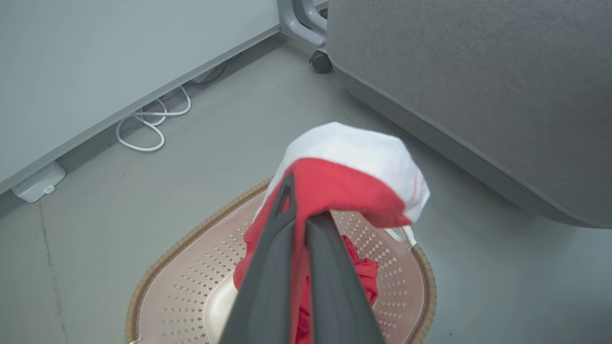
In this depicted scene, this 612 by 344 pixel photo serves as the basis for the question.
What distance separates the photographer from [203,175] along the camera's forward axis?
19.44 inches

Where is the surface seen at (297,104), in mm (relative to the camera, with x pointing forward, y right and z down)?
(594, -20, -152)

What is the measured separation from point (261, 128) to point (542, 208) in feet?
1.736

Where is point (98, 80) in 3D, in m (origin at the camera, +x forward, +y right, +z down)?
(0.435, -0.402, -0.162)

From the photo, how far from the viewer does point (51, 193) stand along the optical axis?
48.3 centimetres

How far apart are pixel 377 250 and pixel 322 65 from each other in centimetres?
50.9

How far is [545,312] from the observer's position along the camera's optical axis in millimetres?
328

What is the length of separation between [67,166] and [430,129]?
2.570 feet

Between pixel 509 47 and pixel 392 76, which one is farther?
pixel 392 76

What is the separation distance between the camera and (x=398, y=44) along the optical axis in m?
0.347

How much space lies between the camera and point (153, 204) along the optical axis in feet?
1.514

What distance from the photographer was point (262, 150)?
0.521 meters

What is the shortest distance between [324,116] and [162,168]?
0.385 m

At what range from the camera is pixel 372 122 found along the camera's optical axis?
0.551 meters

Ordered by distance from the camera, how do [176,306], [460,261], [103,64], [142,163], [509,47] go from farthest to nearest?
1. [142,163]
2. [103,64]
3. [460,261]
4. [176,306]
5. [509,47]

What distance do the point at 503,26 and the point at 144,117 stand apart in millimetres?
709

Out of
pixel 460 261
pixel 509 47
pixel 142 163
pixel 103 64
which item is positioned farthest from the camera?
pixel 142 163

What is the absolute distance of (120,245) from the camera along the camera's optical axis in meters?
0.419

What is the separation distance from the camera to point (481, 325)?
1.077 feet

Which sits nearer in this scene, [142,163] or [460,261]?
[460,261]

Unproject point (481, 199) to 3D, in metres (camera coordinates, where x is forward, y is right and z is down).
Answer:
(0.432, 0.331, 0.067)

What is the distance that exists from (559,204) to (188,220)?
1.902 ft

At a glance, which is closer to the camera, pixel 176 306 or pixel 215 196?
pixel 176 306
